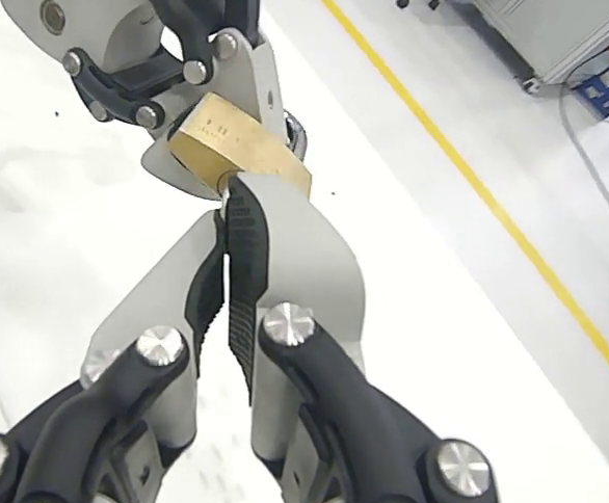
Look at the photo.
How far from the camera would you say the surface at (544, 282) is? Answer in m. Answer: 2.11
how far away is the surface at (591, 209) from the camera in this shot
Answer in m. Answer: 2.69
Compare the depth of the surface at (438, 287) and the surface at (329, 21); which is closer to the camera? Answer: surface at (438, 287)
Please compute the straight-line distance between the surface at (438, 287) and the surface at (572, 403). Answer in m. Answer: 1.59
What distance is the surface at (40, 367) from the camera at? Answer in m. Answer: 0.26
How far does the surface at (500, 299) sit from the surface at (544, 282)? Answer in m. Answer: 0.33
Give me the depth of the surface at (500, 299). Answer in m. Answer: 1.89
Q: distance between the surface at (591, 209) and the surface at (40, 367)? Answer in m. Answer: 2.90
